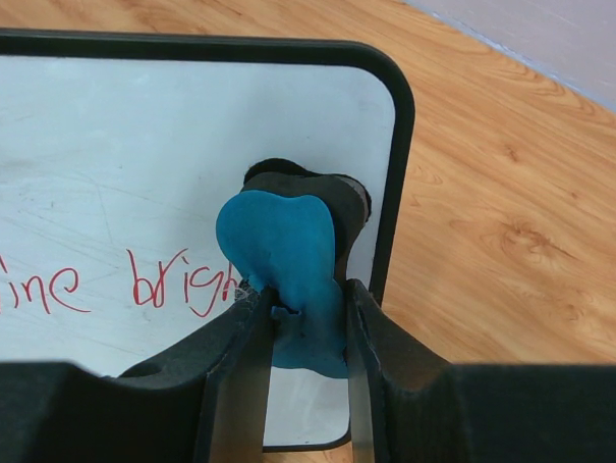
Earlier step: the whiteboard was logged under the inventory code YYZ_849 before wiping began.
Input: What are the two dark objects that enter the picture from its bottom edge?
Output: Gripper fingers
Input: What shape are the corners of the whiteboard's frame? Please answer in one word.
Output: Rounded
Input: I'd like the distance from the camera to the spot at column 64, row 120. No need to be exact.
Output: It's about 129 mm away.
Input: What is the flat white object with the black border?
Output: A whiteboard
Input: Camera-to-blue-and-black eraser at column 293, row 255 range? No need to be exact.
Output: The camera is 111 mm from the blue-and-black eraser at column 293, row 255.
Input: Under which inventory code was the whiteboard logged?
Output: The whiteboard was logged under the inventory code YYZ_849.
Input: Which is closest to the camera between the spot at column 537, row 129 and the whiteboard at column 55, row 163?
Output: The whiteboard at column 55, row 163, by the look of it.
